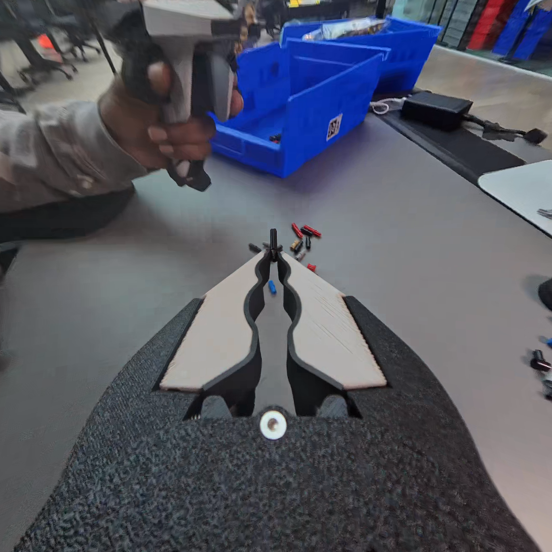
Operator: The surface at column 199, row 24 is how far from the camera?
Robot: Roughly 4.9 in from the viewpoint.
Operator: Hey, which is nearer the camera, the surface at column 364, row 108 or the surface at column 368, row 233?
Robot: The surface at column 368, row 233 is in front.
Operator: The surface at column 381, row 207 is how far from the camera?
Robot: Roughly 11.7 in.
Operator: Tell me the distance from the camera to the surface at column 19, row 133.
Robot: Close to 9.2 in.
Operator: Along the viewing direction, how far away is the surface at column 100, row 295?
Robot: Its depth is about 8.9 in.
Operator: What's the distance to the surface at column 197, row 135 from the camera position?
Robot: 8.5 in.
